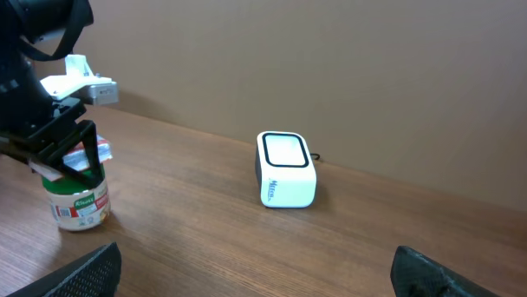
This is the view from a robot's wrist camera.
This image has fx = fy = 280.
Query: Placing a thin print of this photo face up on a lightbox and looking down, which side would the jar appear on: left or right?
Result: left
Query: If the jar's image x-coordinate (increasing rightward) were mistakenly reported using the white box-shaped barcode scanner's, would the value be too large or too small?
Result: too large
